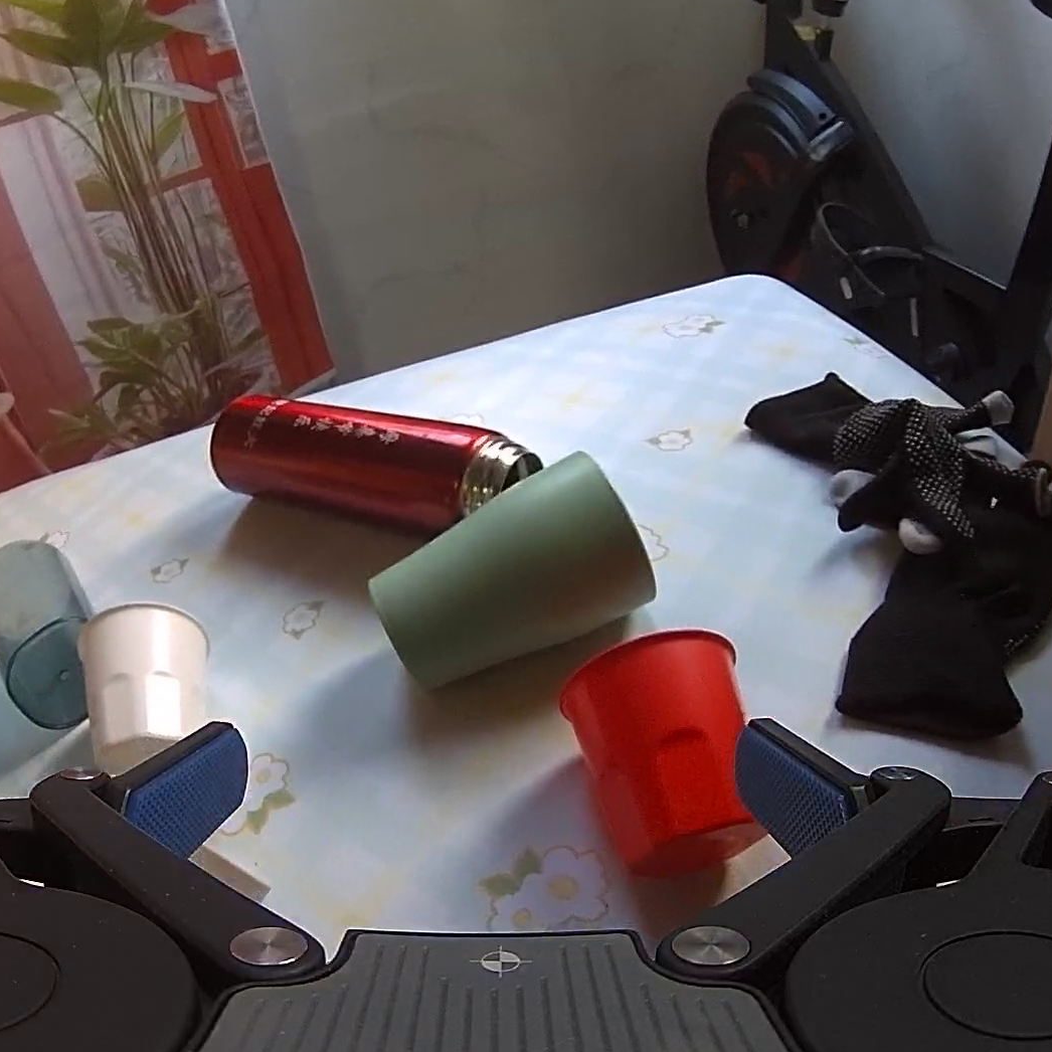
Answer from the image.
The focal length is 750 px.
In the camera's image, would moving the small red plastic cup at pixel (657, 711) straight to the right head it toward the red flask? No
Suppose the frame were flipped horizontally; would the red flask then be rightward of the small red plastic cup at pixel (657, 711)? Yes
